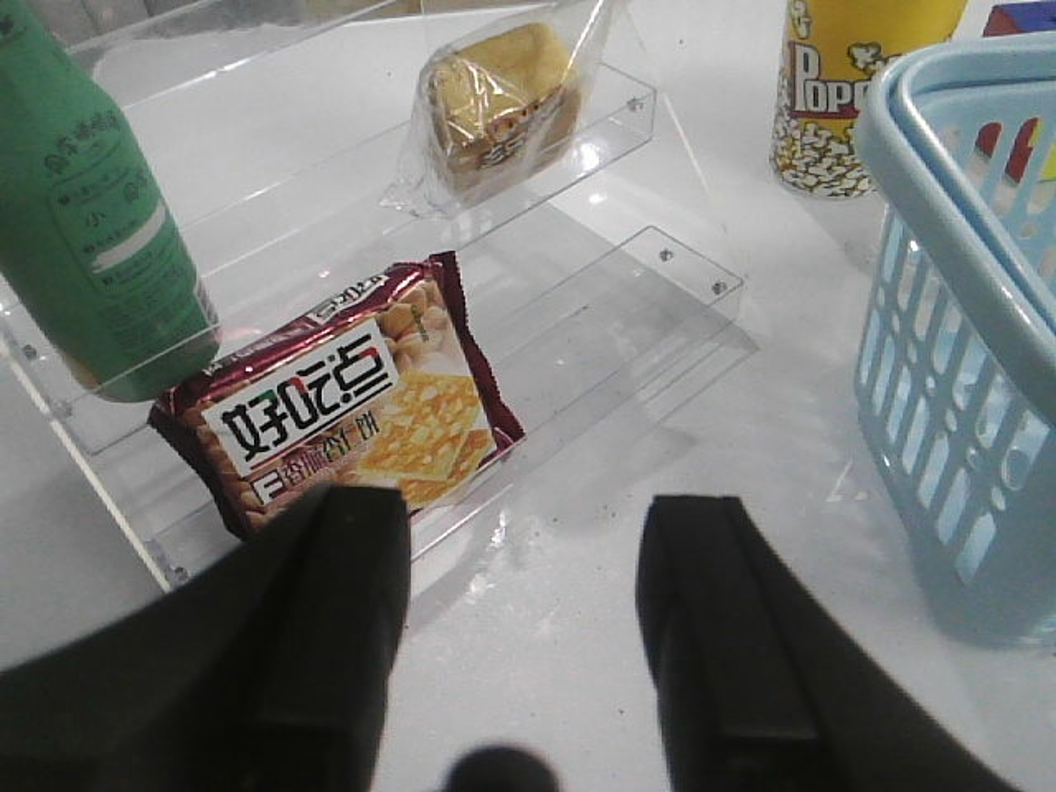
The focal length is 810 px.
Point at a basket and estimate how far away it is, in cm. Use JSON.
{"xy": [954, 378], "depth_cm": 32.2}
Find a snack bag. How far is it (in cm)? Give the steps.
Position in the image: (500, 94)
Edge pixels: (421, 74), (574, 127)
Apparent size = sqrt((574 - 421)^2 + (127 - 74)^2) = 162 px
Real size ≈ 8.1 cm
Distance from the camera = focal length * real size / apparent size = 810 * 8.1 / 162 = 40.5 cm
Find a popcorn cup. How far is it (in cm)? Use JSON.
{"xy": [842, 42], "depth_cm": 49.4}
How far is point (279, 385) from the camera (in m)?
0.33
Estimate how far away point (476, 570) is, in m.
0.40
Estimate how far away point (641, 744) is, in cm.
34.1
